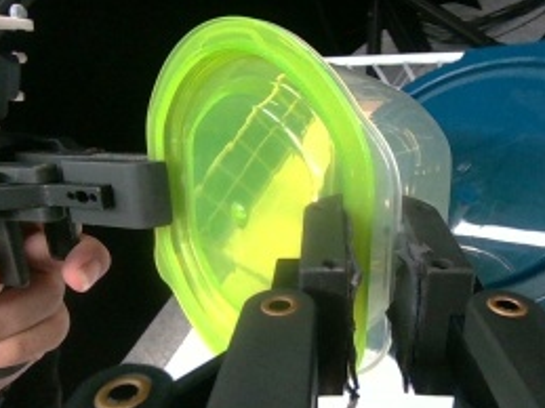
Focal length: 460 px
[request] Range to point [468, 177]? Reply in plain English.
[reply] That's 0.197 metres.
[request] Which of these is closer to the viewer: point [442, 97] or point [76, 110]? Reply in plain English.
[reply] The closer one is point [442, 97].
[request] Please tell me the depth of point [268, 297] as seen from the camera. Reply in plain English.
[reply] Estimated at 0.072 metres.
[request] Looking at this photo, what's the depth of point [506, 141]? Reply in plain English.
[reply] Looks like 0.192 metres.
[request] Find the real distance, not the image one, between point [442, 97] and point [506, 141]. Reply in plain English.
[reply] Straight line: 0.042 metres.
